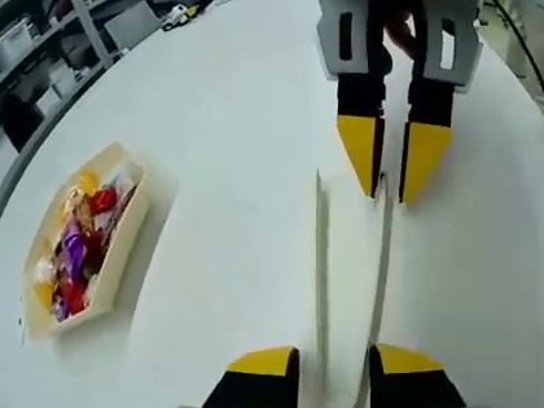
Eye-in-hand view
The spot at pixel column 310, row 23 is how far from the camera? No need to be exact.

Approximately 42 cm.

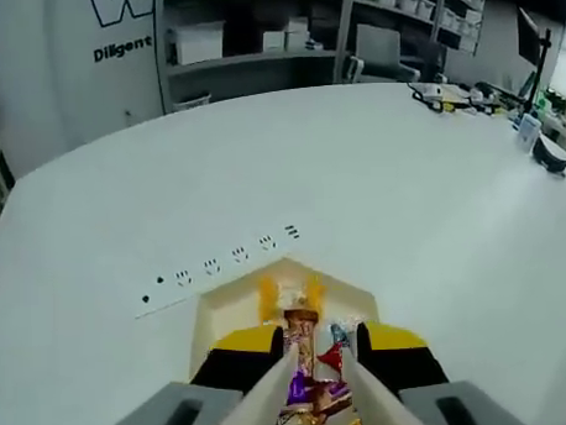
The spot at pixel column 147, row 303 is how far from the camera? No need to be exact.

Approximately 29 cm.

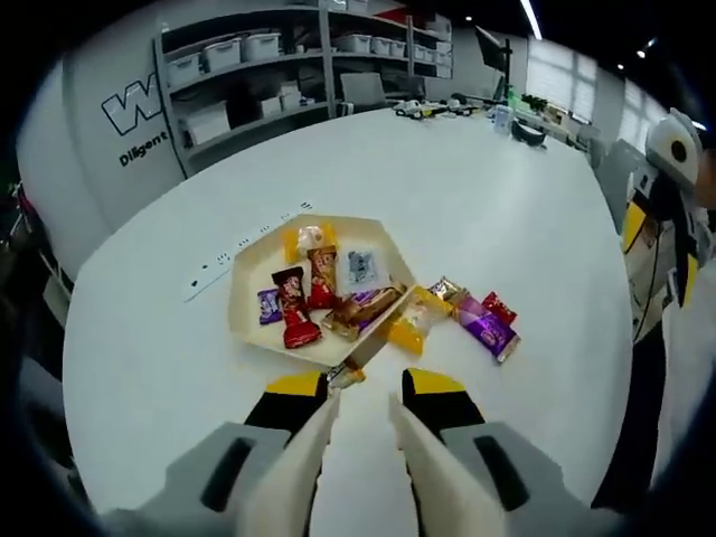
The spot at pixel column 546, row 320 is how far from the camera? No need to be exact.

Approximately 22 cm.

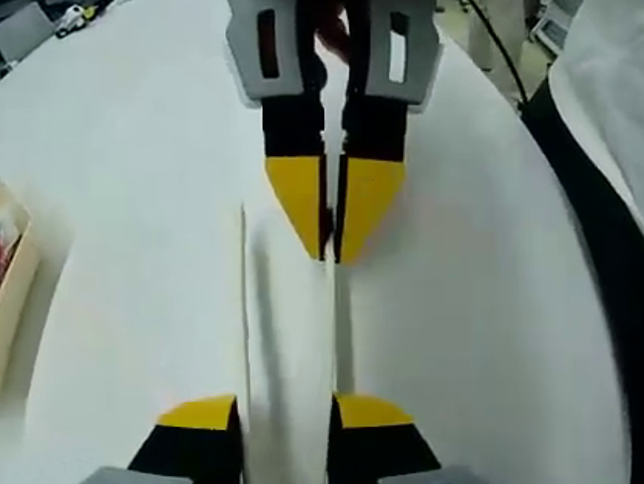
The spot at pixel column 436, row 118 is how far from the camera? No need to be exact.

Approximately 23 cm.

